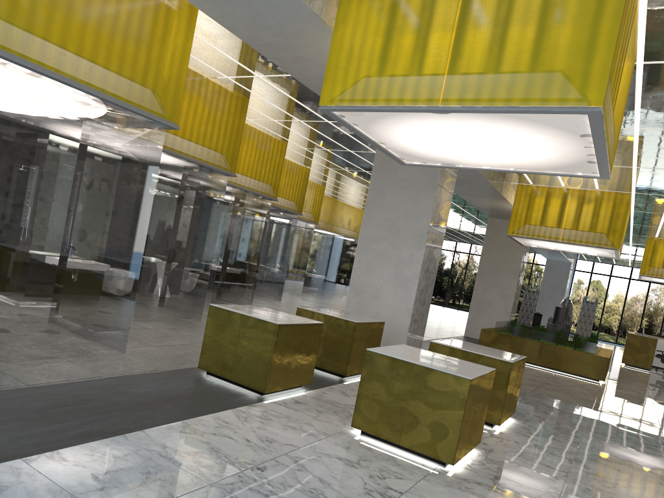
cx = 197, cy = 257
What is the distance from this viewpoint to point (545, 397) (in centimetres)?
1289

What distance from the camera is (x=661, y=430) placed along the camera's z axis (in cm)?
1159

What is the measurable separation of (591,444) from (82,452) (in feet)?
28.6

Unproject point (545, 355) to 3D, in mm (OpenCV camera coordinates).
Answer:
(11338, 3209, 18077)

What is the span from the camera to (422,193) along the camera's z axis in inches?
507

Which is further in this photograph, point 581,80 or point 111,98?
point 111,98

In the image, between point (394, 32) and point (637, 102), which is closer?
point (394, 32)

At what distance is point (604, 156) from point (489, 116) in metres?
1.94

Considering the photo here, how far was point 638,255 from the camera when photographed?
108ft

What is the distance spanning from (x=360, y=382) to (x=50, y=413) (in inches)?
155

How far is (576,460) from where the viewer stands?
806 cm

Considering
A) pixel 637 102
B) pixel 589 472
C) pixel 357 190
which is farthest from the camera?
pixel 357 190

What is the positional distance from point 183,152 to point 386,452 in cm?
801

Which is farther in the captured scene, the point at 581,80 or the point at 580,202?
the point at 580,202

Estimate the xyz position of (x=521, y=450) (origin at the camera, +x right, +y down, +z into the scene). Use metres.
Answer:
(4.68, 2.81, 8.02)

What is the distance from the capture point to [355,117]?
294 inches

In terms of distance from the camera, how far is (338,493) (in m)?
5.35

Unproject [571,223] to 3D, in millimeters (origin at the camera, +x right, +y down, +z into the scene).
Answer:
(11931, -1085, 17645)

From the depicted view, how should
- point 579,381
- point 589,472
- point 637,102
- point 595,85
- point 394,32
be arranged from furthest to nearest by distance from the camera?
point 579,381, point 637,102, point 589,472, point 394,32, point 595,85

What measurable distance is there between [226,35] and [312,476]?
7.79 metres

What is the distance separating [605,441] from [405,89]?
24.8ft

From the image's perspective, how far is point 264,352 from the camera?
321 inches

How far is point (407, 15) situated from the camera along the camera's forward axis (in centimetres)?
666
